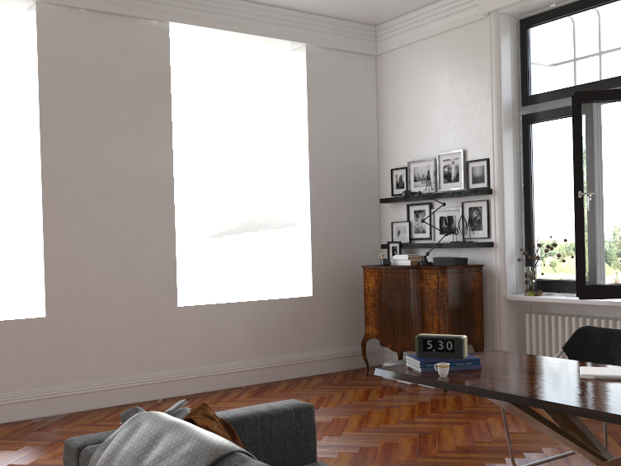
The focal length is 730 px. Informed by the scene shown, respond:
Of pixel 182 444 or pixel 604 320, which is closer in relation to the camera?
pixel 182 444

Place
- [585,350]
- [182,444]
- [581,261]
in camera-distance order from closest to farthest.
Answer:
[182,444] < [585,350] < [581,261]

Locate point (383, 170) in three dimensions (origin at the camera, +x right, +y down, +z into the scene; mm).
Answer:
(851, -735, 8638)

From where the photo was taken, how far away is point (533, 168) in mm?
7269

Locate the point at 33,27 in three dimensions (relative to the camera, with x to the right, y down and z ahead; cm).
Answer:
(-247, -183, 650)

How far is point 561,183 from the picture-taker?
7012 millimetres

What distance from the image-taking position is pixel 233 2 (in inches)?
297

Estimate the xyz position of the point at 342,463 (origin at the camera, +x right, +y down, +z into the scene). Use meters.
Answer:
(0.21, 1.53, 4.81)

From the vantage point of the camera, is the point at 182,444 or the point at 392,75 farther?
the point at 392,75

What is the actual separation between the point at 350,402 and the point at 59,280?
284cm

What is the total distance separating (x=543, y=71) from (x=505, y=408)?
4.37m

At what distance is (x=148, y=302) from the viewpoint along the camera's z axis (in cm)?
696

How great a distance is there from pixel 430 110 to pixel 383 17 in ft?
4.16

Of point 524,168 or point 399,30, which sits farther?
point 399,30

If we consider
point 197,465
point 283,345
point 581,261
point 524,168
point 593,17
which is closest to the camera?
point 197,465

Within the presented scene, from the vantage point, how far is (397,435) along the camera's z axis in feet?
18.0

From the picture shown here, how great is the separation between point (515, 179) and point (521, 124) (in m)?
0.55

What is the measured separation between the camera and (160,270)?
7.04 meters

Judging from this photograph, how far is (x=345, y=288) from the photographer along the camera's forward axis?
329 inches

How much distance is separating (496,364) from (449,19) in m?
4.65

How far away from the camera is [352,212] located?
845 centimetres

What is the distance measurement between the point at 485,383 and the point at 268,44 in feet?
17.8

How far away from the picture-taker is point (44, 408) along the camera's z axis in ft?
20.8
